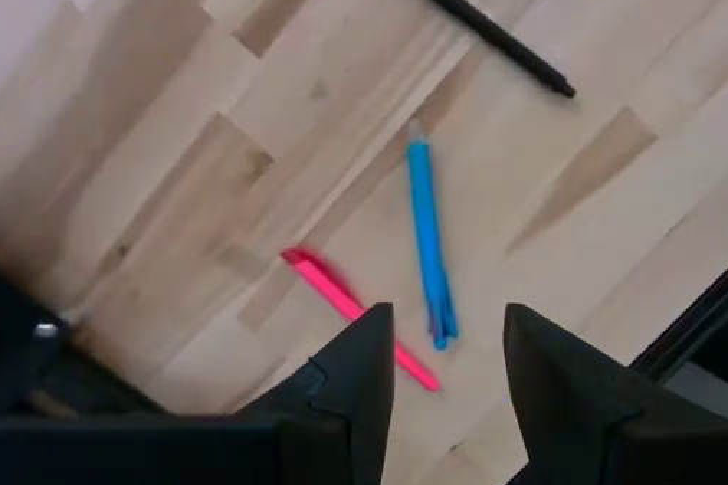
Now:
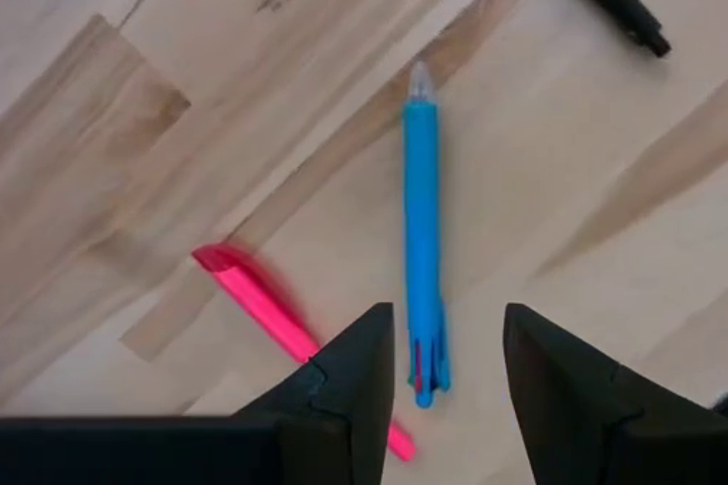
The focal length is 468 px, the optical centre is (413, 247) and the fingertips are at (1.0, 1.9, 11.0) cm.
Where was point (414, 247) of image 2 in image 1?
[422, 238]
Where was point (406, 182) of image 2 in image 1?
[413, 198]
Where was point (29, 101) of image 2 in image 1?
[177, 169]
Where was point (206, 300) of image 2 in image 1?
[289, 285]
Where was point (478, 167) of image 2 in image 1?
[460, 182]
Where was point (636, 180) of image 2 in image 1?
[568, 180]
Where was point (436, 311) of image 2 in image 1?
[442, 282]
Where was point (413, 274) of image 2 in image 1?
[424, 258]
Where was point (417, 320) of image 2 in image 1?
[429, 288]
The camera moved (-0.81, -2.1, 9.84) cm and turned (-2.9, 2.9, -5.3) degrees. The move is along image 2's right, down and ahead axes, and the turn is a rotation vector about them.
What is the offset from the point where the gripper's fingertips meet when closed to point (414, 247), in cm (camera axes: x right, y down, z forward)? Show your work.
Match in image 1: (422, 238)
Lens distortion: small
Without the rotation = (422, 238) rotated by (2.9, -2.9, 5.3) degrees = (400, 214)
Disparity in y = 214 - 247 = -33 px
Pixels from centre = 214 - 247 = -33 px
Depth = (focal length * move down - pixels from centre * move ahead) / disparity = (468 * (-2.1) - (-33) * 9.84) / (-33) = (-982.8 - (-324.72)) / (-33) = -658.08 / (-33) = 19.9 cm
Right of the camera = (x - centre x) * depth / focal length = (414 - 413) * 19.9 / 468 = 0.0 cm
Down from the camera = (y - centre y) * depth / focal length = (247 - 247) * 19.9 / 468 = 0.0 cm
Offset = (right, down, depth) - fingertips = (0.0, 0.0, 19.9) - (1.0, 1.9, 11.0) = (-1.0, -1.9, 8.9) cm
Between the fingers? no
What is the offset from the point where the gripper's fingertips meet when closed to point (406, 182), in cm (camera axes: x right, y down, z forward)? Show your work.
Match in image 1: (413, 198)
Lens distortion: small
Without the rotation = (413, 198) rotated by (2.9, -2.9, 5.3) degrees = (395, 173)
Disparity in x = 395 - 406 = -11 px
Pixels from centre = 395 - 413 = -18 px
Depth = (focal length * move right - pixels from centre * move ahead) / disparity = (468 * (-0.81) - (-18) * 9.84) / (-11) = (-379.08 - (-177.12)) / (-11) = -201.96 / (-11) = 18.4 cm
Right of the camera = (x - centre x) * depth / focal length = (406 - 413) * 18.4 / 468 = -0.3 cm
Down from the camera = (y - centre y) * depth / focal length = (182 - 247) * 18.4 / 468 = -2.6 cm
Offset = (right, down, depth) - fingertips = (-0.3, -2.6, 18.4) - (1.0, 1.9, 11.0) = (-1.3, -4.5, 7.4) cm
Between the fingers? no
